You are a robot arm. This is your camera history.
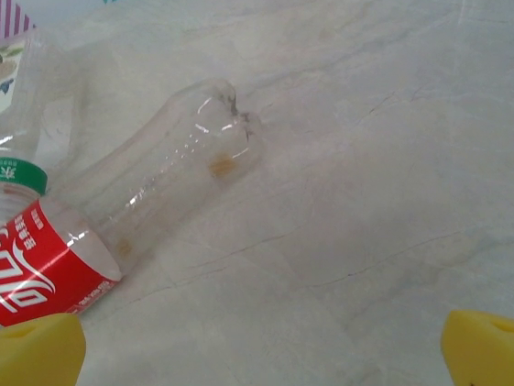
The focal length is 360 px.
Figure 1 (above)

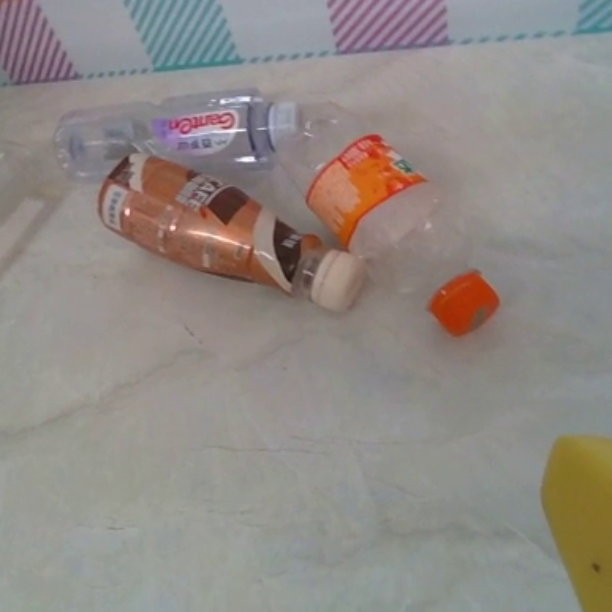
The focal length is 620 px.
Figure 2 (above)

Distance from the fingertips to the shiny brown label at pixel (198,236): 0.264 m.
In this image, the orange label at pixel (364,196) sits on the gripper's right.
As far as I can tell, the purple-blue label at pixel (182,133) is 0.415 m from the camera.
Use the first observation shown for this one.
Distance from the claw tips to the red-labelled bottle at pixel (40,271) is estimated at 0.126 m.
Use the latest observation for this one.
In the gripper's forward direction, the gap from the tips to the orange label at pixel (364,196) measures 0.237 m.
